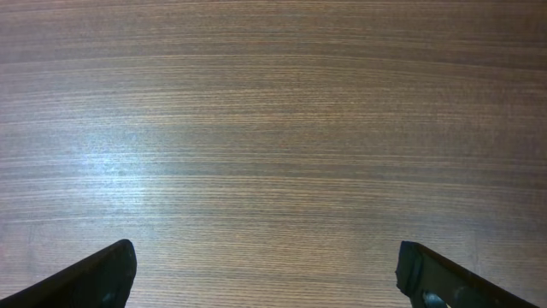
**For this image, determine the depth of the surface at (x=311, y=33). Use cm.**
30.3cm.

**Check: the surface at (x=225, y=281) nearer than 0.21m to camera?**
No.

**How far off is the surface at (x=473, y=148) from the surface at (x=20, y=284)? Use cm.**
48.1cm.

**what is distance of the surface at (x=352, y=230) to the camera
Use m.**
0.269m.

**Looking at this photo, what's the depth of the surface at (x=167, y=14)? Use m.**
0.319m.

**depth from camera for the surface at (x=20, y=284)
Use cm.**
28.3cm.

